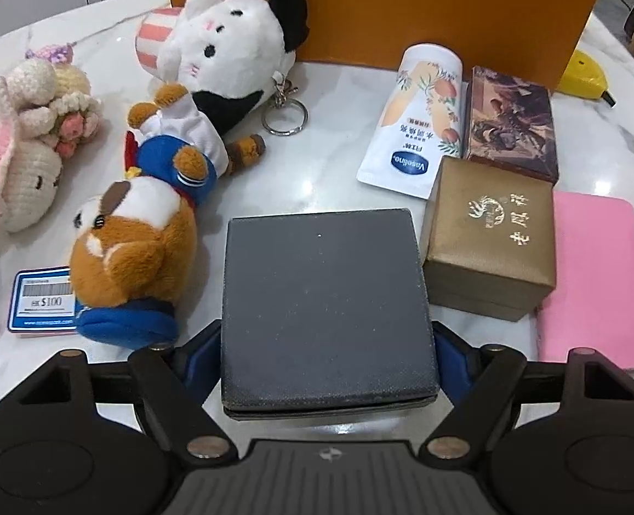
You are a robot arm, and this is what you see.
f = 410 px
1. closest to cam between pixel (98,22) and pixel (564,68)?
pixel (564,68)
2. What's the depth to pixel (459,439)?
2.5 inches
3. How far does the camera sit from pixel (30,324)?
7.0 inches
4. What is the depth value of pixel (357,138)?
9.3 inches
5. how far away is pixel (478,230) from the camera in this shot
6.2 inches
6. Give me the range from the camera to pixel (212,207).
8.4 inches
